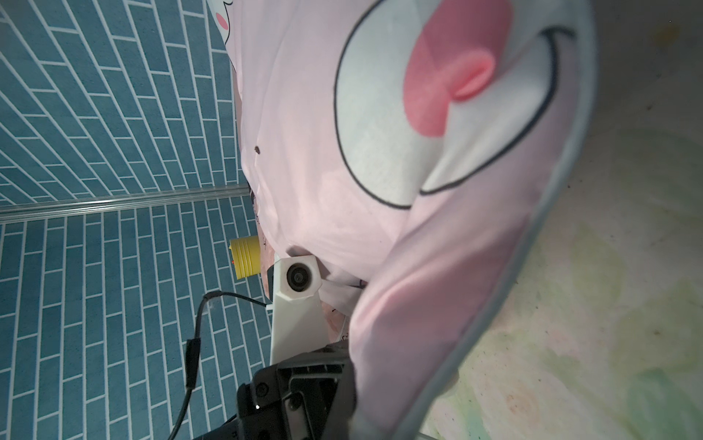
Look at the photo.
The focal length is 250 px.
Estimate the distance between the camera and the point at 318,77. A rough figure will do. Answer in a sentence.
The camera sees the point at 318,77 at a depth of 0.08 meters.
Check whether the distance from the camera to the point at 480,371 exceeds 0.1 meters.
yes
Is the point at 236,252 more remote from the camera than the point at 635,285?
yes
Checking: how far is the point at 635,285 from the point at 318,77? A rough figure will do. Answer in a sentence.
The point at 635,285 and the point at 318,77 sit about 0.17 meters from each other.
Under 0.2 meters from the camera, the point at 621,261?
yes
